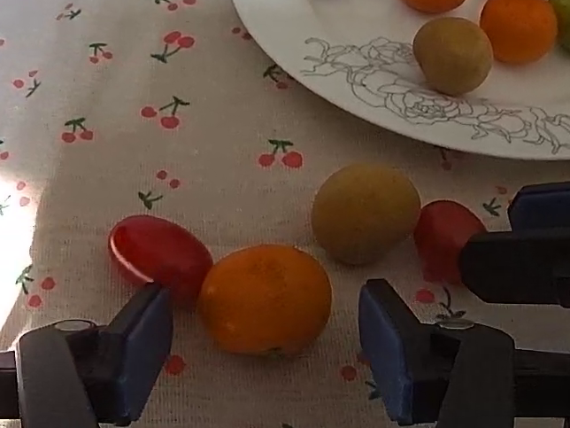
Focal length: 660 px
Where would the red fruit at (445, 226) land, top or bottom, once the image is given a quarter-turn clockwise?
=> Bottom
Would you be wrong to say the red fruit at (445, 226) is in neither the centre nor the left of the picture?
=> No
